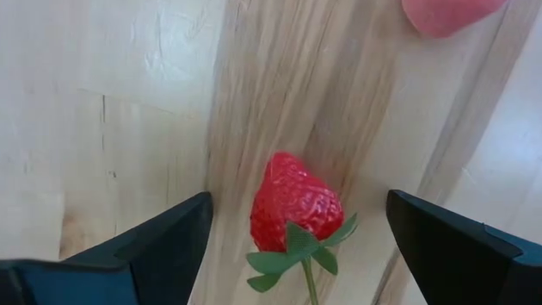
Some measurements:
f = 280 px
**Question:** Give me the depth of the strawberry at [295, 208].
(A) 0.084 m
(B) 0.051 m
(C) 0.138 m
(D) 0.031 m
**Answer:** A

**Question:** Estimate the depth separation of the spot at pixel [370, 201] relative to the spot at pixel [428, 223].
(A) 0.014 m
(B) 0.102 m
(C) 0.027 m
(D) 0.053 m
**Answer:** C

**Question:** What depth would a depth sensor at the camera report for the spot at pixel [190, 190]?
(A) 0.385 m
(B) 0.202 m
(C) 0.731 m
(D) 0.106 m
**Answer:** D

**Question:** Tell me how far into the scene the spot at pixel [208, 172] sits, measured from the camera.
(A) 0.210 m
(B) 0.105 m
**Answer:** B

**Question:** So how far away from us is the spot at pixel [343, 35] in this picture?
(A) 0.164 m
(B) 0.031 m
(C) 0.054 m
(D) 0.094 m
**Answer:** D

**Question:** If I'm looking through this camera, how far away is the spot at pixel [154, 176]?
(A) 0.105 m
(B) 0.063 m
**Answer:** A

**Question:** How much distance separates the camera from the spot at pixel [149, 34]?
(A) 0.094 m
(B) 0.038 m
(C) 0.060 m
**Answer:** A

